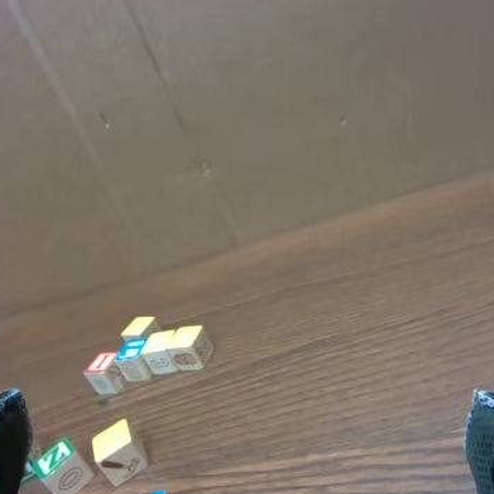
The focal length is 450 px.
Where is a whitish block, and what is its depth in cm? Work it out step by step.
Pixel: (120, 458)
Endpoints: (105, 431), (133, 476)
Size in the image = √((133 − 105)² + (476 − 431)²) = 53 px
Real size ≈ 4.1 cm
Depth = focal length × real size ÷ size in the image = 450 × 4.1 ÷ 53 = 34.8 cm
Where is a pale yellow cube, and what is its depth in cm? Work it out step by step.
Pixel: (189, 343)
Endpoints: (179, 328), (201, 369)
Size in the image = √((201 − 179)² + (369 − 328)²) = 47 px
Real size ≈ 4.5 cm
Depth = focal length × real size ÷ size in the image = 450 × 4.5 ÷ 47 = 43.1 cm
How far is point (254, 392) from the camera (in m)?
0.381
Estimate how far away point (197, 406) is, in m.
0.393
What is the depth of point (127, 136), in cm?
61.0
